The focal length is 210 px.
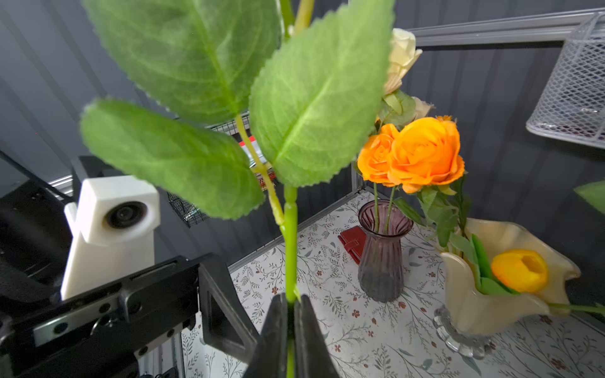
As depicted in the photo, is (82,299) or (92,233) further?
(82,299)

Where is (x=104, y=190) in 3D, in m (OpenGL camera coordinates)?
(-0.093, -0.002, -0.105)

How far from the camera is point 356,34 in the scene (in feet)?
0.146

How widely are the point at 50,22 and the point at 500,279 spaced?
66.8 centimetres

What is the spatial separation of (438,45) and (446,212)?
377mm

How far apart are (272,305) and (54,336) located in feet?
0.432

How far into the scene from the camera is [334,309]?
503 millimetres

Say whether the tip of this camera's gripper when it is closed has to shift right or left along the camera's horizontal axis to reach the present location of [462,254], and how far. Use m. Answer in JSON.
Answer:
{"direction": "right", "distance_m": 0.242}

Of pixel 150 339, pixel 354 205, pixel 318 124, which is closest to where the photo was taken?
pixel 318 124

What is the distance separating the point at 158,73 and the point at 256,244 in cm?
71.8

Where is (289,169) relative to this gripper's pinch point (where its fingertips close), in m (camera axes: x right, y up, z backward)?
(-0.002, 0.055, 0.029)

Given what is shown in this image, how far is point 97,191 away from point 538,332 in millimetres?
691

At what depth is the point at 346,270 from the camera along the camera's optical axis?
1.887 ft

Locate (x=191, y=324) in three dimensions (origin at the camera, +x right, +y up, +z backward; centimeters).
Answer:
(-8.9, -11.3, -18.4)

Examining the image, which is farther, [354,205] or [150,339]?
[354,205]

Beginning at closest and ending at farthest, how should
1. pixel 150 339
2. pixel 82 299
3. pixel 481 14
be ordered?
pixel 82 299 → pixel 150 339 → pixel 481 14

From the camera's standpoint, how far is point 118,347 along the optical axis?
0.141m

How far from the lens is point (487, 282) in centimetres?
25.5

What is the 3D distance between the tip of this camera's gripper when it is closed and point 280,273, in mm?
542

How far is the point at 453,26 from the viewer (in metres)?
0.411

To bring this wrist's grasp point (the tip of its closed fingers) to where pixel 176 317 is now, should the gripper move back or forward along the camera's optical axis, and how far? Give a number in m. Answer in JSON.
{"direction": "forward", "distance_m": 0.076}

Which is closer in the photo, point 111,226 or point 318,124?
point 318,124

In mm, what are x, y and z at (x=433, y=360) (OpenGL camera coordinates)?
(267, -310, -401)

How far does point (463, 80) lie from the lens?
1.433 ft

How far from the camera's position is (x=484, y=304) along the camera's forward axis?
0.903 ft

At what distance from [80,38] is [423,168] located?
54.3 cm

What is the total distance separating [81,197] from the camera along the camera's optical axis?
10.4 centimetres
